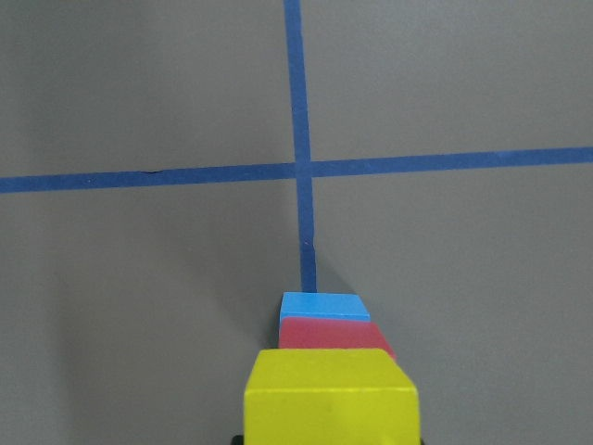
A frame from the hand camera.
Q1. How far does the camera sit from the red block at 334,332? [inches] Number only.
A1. 8.2

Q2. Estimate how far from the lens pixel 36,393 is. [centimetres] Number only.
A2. 28.6

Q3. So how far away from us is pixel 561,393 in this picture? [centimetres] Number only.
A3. 28.0

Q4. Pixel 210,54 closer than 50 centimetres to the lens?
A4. yes

